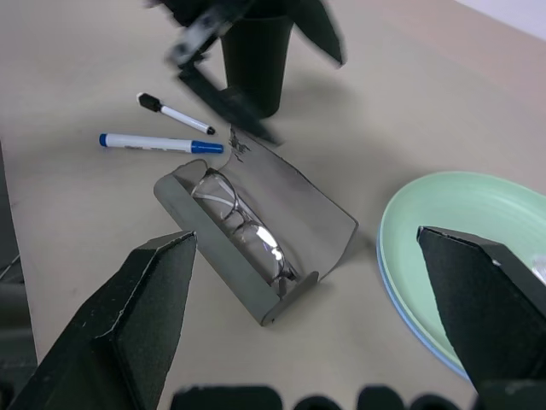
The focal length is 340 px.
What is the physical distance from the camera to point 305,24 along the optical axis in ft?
0.763

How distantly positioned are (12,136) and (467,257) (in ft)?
1.386

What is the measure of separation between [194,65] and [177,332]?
0.148m

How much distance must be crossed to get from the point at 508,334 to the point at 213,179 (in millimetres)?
268

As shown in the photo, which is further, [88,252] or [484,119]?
[484,119]

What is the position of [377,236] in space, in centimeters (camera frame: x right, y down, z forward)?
(8.6, 2.5, 26.5)

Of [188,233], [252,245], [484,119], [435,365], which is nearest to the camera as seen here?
[188,233]

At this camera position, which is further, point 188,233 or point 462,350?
point 188,233

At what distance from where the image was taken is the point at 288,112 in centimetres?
38.5

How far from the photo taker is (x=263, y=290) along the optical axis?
0.236 meters

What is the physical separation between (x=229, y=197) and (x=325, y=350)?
0.147m

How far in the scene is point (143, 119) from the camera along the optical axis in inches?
14.63

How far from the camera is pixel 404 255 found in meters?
0.261

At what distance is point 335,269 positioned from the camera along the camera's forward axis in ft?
0.864

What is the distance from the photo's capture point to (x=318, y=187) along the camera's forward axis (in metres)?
0.319

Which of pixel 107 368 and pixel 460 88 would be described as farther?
pixel 460 88

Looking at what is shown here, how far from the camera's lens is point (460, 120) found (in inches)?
15.16

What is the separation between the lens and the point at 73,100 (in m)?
0.385

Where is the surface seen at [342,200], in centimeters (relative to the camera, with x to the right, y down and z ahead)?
(6.8, -0.4, 31.0)

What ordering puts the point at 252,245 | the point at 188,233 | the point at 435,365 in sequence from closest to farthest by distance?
1. the point at 188,233
2. the point at 435,365
3. the point at 252,245

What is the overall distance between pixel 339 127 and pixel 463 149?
0.441ft

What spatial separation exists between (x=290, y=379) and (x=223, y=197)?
15.5cm

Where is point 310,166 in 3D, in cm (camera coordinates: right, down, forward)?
(4.1, -3.8, 33.6)
